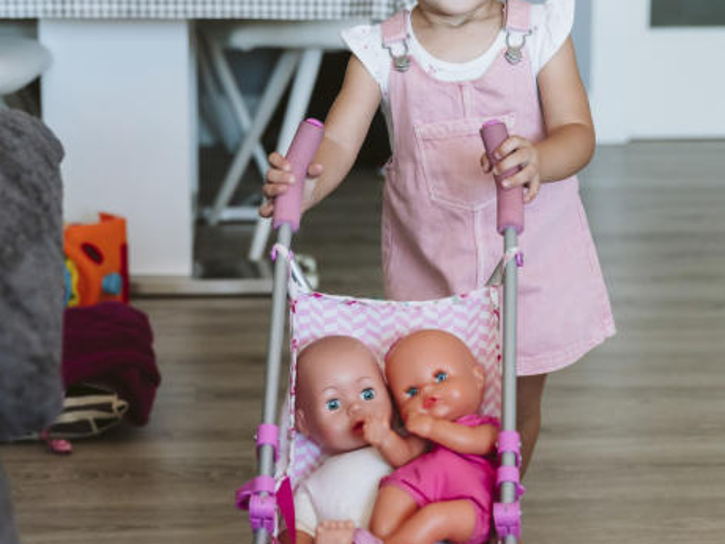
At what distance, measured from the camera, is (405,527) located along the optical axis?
53.0 inches

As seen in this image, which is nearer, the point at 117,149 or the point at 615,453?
the point at 615,453

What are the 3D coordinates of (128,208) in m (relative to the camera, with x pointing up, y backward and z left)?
(0.12, -3.06, 0.46)

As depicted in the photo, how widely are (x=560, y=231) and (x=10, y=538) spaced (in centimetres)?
90

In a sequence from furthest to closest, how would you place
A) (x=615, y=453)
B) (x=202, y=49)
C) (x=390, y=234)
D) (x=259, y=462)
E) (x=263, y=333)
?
(x=202, y=49)
(x=263, y=333)
(x=615, y=453)
(x=390, y=234)
(x=259, y=462)

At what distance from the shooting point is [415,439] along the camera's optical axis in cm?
145

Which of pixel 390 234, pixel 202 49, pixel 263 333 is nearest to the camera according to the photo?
pixel 390 234

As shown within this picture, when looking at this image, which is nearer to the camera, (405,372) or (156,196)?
(405,372)

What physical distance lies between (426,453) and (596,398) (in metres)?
1.10

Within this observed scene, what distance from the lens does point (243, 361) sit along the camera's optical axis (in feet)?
8.75

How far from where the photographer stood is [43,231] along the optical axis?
1.10 meters

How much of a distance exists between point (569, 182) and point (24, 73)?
129cm

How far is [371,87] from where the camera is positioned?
1676 millimetres

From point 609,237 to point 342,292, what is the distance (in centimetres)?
85

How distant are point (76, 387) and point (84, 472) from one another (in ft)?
0.49

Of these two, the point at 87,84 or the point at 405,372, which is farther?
the point at 87,84

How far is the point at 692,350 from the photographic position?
9.02 ft

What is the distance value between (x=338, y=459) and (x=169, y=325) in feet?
4.83

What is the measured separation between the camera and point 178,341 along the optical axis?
2782mm

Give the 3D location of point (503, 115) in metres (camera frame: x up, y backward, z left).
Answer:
(0.17, -1.68, -0.15)

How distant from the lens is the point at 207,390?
2.52 m

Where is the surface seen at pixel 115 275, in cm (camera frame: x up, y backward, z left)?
(-1, -279, 45)

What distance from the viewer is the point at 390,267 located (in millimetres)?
1814
